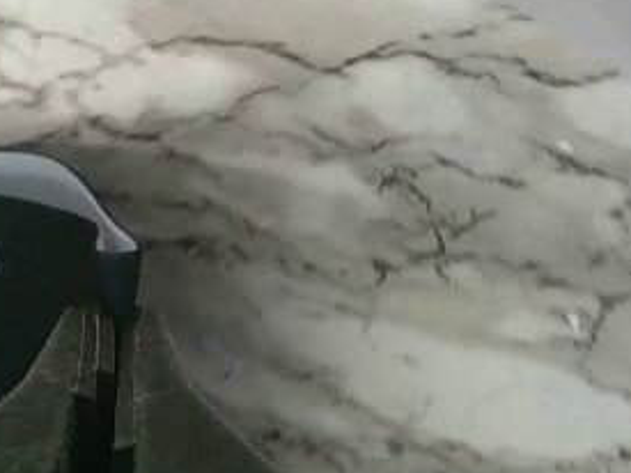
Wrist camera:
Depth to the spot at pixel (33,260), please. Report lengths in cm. The depth is 18.4 centimetres.
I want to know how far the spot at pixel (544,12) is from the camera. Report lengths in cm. Estimated at 15.7 centimetres.
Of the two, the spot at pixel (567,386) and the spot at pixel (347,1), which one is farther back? Farther: the spot at pixel (567,386)
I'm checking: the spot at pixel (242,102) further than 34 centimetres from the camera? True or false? False.
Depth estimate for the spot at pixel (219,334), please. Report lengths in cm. I'd say 19.7 centimetres.
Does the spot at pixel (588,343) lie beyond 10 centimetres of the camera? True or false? True.
